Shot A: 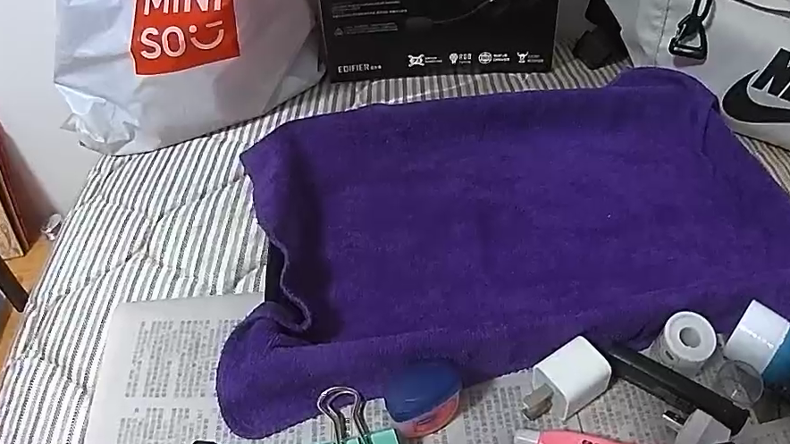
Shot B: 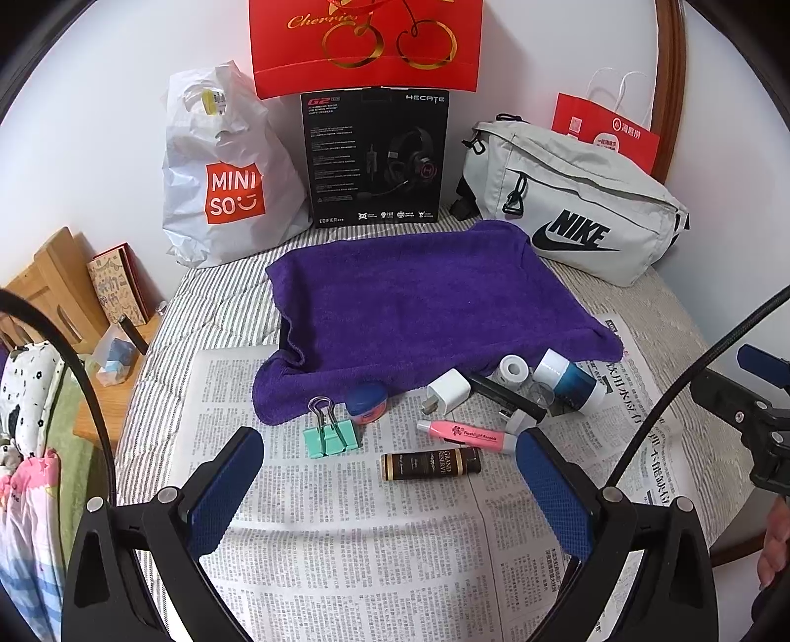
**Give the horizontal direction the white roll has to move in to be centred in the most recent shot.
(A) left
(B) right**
(A) left

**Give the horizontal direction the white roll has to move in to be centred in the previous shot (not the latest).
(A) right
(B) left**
(B) left

